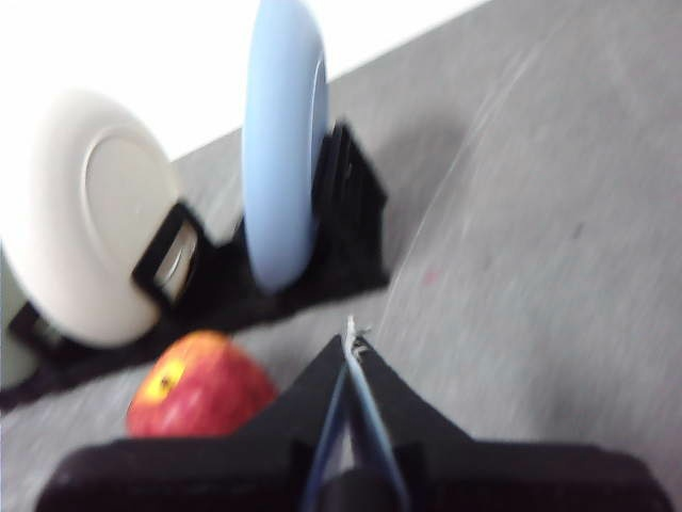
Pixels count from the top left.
does the gripper's pointing line pass within 5 cm of the apple at pixel (197, 387)
Write 1 for yes and 0 for no. 0
Quick one: depth of the apple at pixel (197, 387)? Answer in cm. Roughly 24.0 cm.
